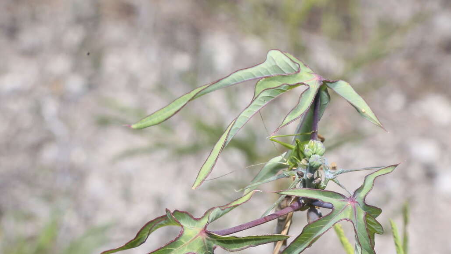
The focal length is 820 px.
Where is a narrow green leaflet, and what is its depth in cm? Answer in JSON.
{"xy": [264, 93], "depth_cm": 30.2}
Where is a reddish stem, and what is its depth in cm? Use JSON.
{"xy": [260, 219], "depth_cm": 29.2}
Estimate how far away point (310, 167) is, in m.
0.308
